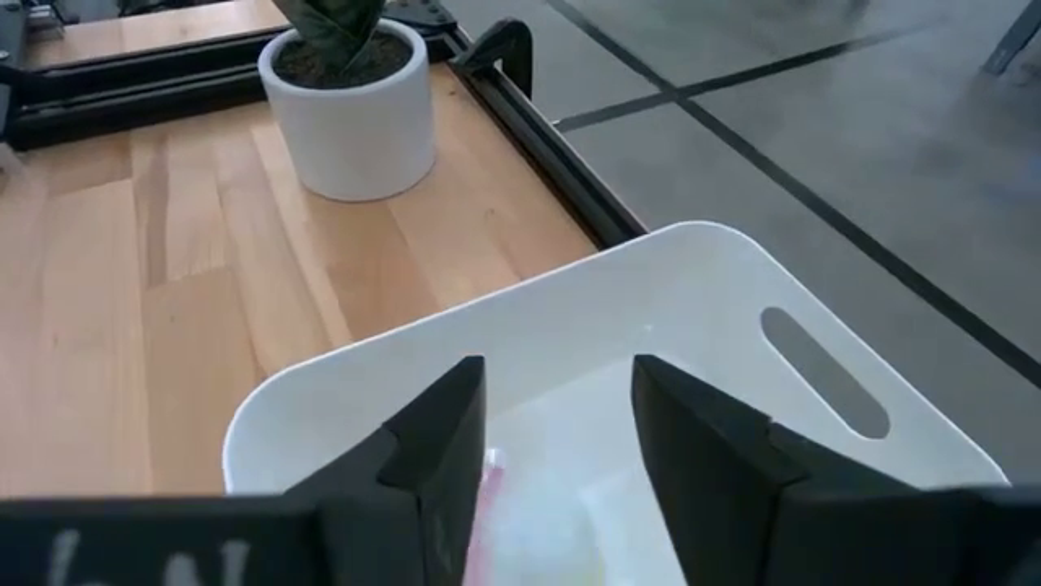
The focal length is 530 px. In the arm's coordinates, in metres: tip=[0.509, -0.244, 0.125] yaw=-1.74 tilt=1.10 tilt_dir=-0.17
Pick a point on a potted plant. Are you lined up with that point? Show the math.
Potted plant: at (345, 74)
Going straight down, the gripper lands at: (542, 559)
Gap right in the picture ≈ -0.108 m
Gap up in the picture ≈ 0.231 m
Picture right, in the arm's axes = (cos(yaw), sin(yaw)) = (cos(-1.74), sin(-1.74)) = (-0.168, -0.986)
Picture up, in the arm's axes = (-sin(yaw), cos(yaw)) = (0.986, -0.168)
Move = gap right · picture right + gap up · picture up = -0.108 · (-0.168, -0.986) + 0.231 · (0.986, -0.168) = (0.246, 0.068) m
Target = tip + move = (0.509, -0.244) + (0.246, 0.068) = (0.755, -0.176) m
Length of the move = √(0.246² + 0.068²) = 0.255 m
Lined up (within 0.02 m)? 0.255 ≥ 0.02, so no
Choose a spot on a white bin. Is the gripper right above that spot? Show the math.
White bin: at (667, 298)
Going straight down, the gripper lands at: (542, 559)
Gap right in the picture ≈ 0.052 m
Gap up in the picture ≈ 0.086 m
Picture right, in the arm's axes = (cos(yaw), sin(yaw)) = (cos(-1.74), sin(-1.74)) = (-0.168, -0.986)
Picture up, in the arm's axes = (-sin(yaw), cos(yaw)) = (0.986, -0.168)
Move = gap right · picture right + gap up · picture up = 0.052 · (-0.168, -0.986) + 0.086 · (0.986, -0.168) = (0.076, -0.066) m
Target = tip + move = (0.509, -0.244) + (0.076, -0.066) = (0.585, -0.310) m
Length of the move = √(0.076² + (-0.066)²) = 0.101 m
Lined up (within 0.02 m)? 0.101 ≥ 0.02, so no
